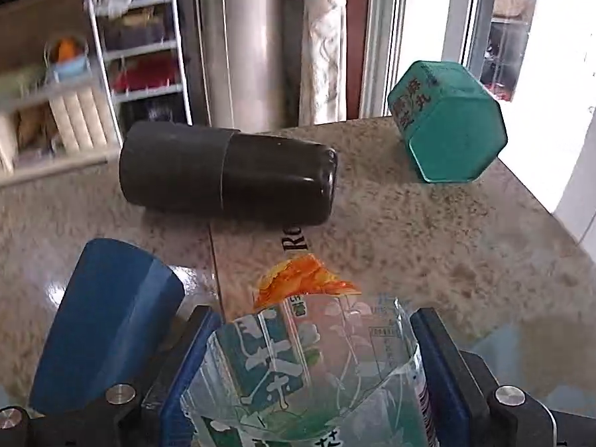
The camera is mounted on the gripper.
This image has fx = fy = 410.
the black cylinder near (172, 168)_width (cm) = 7.0
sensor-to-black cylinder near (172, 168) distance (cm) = 30.4
